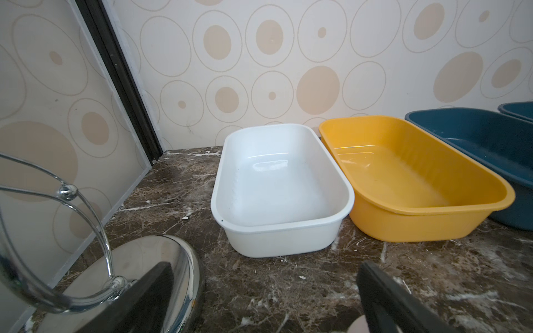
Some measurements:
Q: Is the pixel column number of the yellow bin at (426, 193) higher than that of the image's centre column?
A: yes
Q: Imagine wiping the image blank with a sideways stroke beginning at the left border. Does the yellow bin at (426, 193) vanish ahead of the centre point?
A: no
